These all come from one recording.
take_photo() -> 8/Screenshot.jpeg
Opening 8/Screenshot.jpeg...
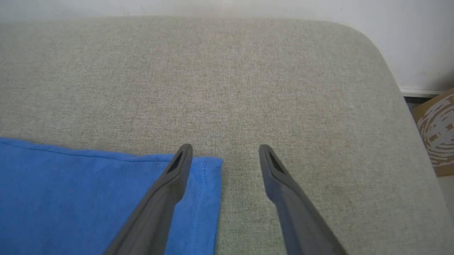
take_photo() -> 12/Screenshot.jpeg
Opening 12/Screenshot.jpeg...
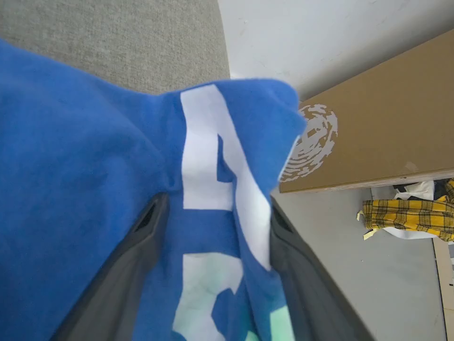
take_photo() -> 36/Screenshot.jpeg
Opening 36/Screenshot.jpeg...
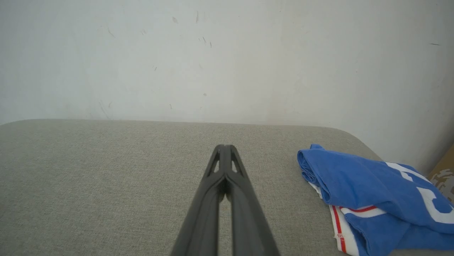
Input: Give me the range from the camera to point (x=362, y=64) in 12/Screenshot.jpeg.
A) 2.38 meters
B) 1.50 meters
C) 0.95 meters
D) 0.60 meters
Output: D
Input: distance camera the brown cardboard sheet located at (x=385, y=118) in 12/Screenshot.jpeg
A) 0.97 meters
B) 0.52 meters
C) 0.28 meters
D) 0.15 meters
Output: B
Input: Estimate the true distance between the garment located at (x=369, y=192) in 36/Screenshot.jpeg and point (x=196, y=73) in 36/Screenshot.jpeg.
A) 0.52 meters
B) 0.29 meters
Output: A
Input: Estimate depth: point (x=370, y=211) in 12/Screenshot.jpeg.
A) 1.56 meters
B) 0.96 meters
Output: B
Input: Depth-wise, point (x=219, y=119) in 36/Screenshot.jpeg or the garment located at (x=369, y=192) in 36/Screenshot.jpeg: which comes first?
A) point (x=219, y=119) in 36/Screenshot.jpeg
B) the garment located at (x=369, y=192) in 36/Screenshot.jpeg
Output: B
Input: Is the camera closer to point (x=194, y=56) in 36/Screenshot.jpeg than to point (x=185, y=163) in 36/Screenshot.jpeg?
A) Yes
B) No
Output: B
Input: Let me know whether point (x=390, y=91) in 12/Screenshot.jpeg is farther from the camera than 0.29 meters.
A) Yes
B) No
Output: A
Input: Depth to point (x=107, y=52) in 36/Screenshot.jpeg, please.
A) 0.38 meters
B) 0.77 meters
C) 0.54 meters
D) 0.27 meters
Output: C
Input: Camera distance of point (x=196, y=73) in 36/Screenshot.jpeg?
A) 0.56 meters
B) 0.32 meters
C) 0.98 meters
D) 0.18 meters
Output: A
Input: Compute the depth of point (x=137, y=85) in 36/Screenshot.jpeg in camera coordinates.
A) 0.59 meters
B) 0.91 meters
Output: A
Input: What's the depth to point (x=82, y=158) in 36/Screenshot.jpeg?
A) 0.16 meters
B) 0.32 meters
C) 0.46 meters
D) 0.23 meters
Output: B
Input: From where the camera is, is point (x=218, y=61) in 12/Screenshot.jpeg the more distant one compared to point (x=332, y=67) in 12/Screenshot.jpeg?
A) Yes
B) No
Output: B
